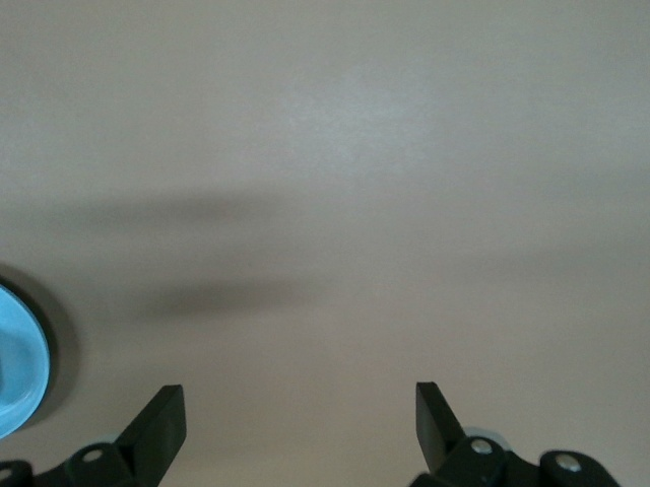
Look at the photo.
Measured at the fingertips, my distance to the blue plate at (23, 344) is 39.2 cm.
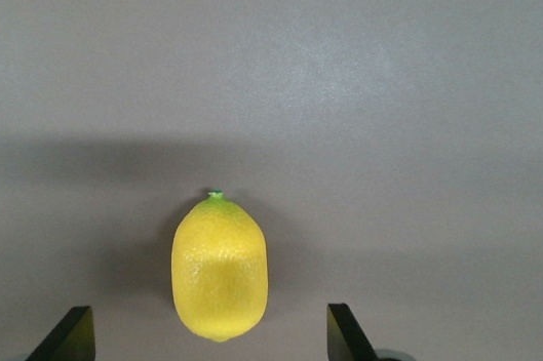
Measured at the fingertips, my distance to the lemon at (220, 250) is 6.0 cm.
